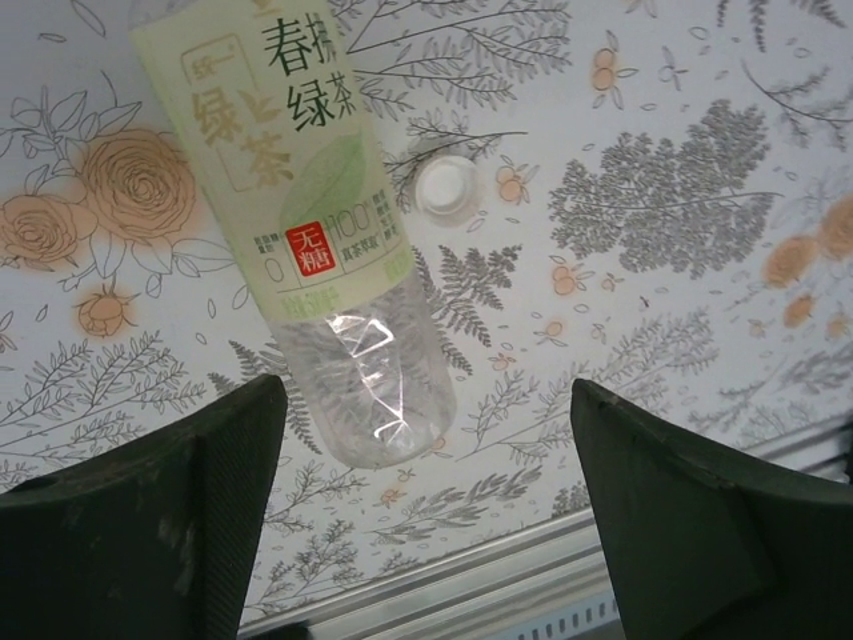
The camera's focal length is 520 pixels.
If this photo were mirrored left-to-right, would the white cap located at (447, 187) then appear to the right of the yellow bottle located at (287, 187)? no
To push the yellow bottle located at (287, 187) closer to the white cap located at (447, 187), which way in the camera image should the gripper shove it, right or left? right
